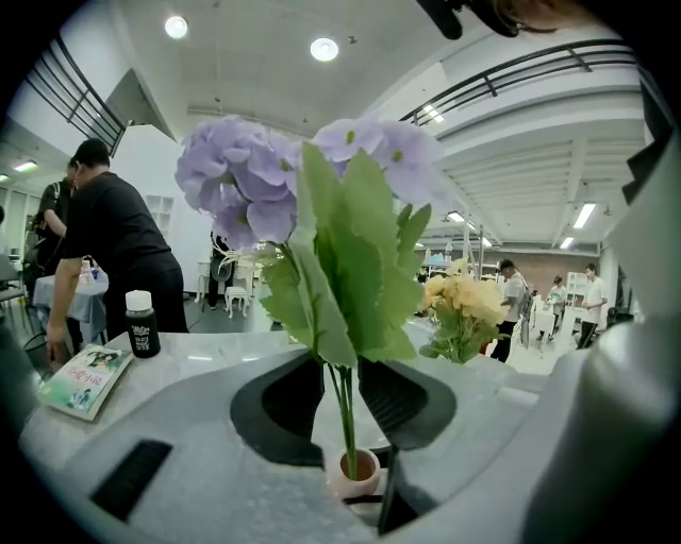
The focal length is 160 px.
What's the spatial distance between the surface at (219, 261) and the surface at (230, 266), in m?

0.195 metres

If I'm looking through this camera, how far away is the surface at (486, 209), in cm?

278.1 centimetres

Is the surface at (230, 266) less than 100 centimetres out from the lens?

no

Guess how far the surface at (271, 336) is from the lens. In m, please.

0.515 metres

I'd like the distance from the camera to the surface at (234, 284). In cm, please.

250.1 centimetres

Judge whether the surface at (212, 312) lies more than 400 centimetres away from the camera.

no

